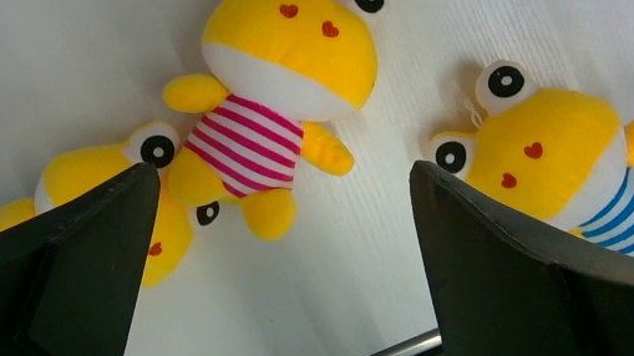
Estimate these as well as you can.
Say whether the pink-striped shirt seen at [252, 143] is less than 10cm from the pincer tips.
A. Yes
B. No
B
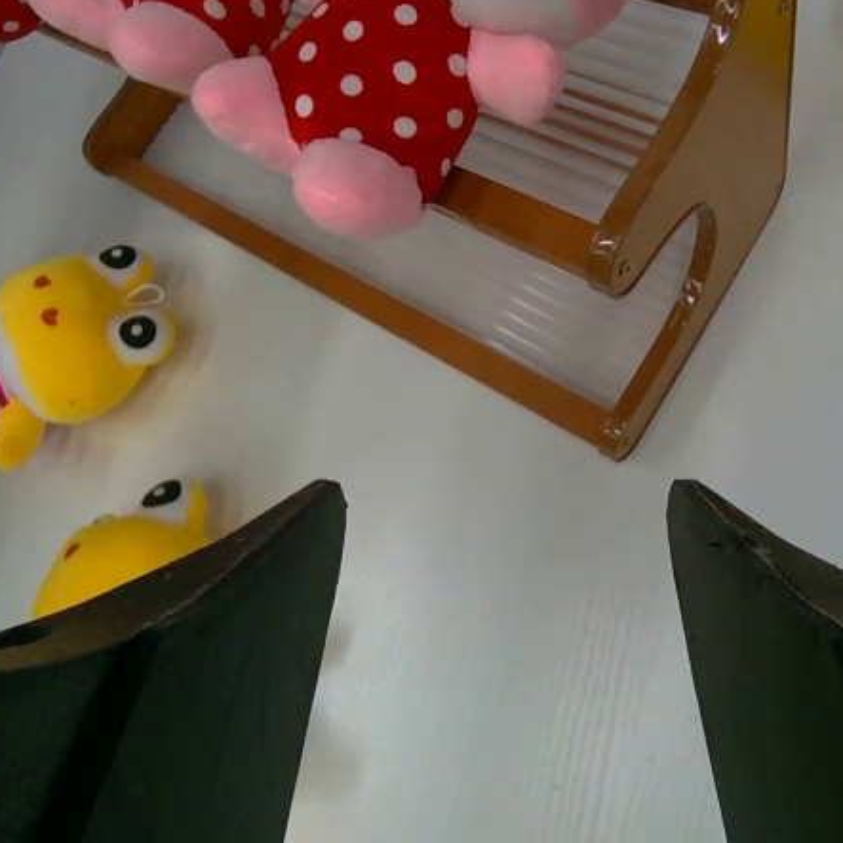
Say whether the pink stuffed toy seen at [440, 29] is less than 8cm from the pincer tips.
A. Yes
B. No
B
